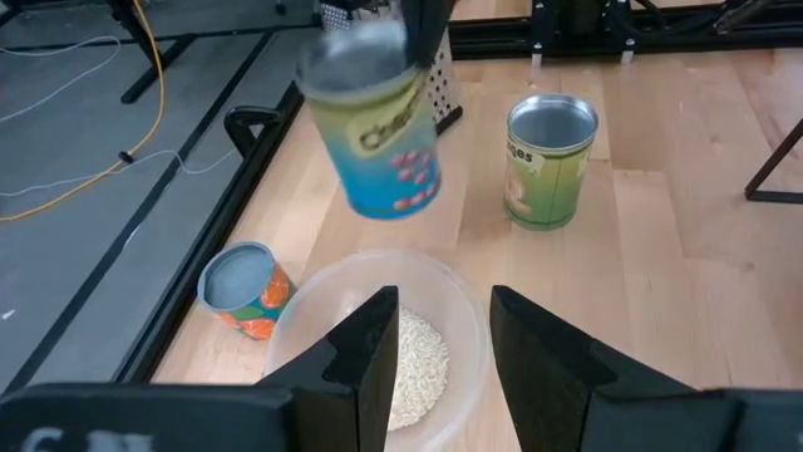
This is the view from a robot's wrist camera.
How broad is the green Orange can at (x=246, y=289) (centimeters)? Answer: 7.2 cm
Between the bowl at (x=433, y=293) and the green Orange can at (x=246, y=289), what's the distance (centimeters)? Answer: 14.8 cm
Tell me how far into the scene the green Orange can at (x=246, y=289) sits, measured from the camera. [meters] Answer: 0.321 m
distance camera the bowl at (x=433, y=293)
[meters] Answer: 0.322 m
